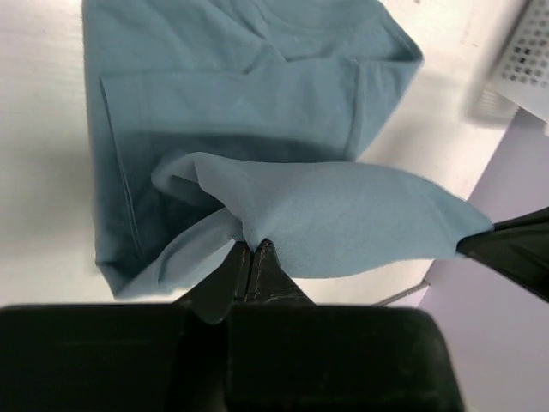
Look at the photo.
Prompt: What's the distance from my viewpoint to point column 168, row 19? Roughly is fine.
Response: Depth: 20cm.

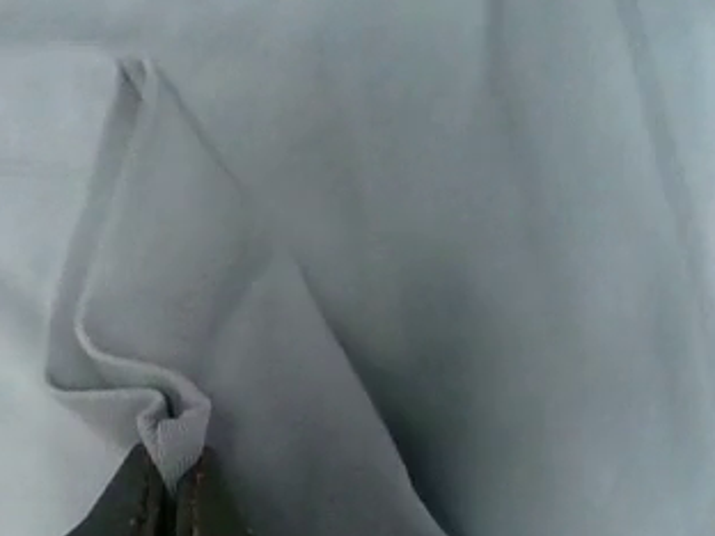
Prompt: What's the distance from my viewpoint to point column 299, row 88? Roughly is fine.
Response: Depth: 18cm.

